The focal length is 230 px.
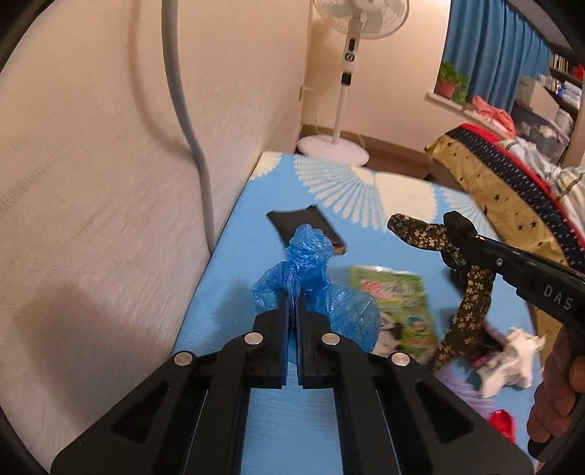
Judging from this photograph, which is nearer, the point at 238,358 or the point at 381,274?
the point at 238,358

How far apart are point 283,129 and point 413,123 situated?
1.03m

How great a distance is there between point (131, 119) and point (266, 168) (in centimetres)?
27.9

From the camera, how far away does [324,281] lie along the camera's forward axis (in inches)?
4.81

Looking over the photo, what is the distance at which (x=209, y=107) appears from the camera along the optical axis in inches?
5.99

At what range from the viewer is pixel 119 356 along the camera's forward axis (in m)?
0.09

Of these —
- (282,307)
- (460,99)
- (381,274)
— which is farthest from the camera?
(460,99)

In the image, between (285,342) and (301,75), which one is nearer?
(285,342)

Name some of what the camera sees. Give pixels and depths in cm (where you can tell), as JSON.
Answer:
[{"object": "green snack wrapper", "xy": [395, 303], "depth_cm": 20.4}, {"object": "blue-patterned table", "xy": [381, 248], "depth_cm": 26.5}, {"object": "dark flat packet", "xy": [296, 221]}, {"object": "crumpled blue plastic bag", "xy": [311, 263], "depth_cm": 11.8}, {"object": "white crumpled tissue", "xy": [512, 356]}]

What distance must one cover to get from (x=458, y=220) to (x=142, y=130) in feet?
0.71

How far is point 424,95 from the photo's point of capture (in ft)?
3.24

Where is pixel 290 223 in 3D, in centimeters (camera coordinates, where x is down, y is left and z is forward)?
(-1.8, 0.3, 26.6)

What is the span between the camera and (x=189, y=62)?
10.1 centimetres

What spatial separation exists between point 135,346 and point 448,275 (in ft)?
1.09

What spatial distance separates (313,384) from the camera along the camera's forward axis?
0.06 metres

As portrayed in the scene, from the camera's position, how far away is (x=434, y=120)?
43.02 inches

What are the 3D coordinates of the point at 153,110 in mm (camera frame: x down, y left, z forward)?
(-70, 76, 90)

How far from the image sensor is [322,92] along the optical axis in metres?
1.10
